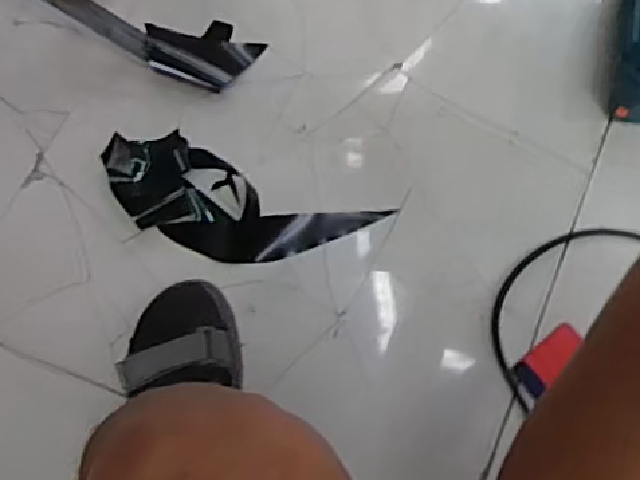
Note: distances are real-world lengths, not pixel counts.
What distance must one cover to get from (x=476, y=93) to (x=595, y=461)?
1.734ft

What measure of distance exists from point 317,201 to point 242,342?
15.3 centimetres

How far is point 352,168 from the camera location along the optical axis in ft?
2.396

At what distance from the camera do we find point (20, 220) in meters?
0.748

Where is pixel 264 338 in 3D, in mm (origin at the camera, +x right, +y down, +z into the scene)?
(-53, 95, 728)

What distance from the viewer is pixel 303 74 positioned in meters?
0.748

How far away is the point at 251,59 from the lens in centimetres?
74.4

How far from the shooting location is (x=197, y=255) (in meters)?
0.733

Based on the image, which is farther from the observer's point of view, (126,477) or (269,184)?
(269,184)

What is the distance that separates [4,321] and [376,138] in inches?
16.06

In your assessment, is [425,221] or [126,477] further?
[425,221]

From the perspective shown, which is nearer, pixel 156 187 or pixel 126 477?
pixel 126 477

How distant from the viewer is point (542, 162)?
2.416 ft

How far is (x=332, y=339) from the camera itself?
2.377 feet

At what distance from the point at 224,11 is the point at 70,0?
0.534ft

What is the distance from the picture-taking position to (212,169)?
2.404 ft

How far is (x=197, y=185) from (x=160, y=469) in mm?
500

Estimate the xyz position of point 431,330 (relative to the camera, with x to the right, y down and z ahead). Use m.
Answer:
(0.109, 0.088, 0.738)

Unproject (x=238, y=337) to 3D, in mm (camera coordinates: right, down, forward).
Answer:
(-77, 92, 714)

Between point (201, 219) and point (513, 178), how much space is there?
12.13 inches

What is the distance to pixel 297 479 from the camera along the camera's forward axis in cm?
25.9
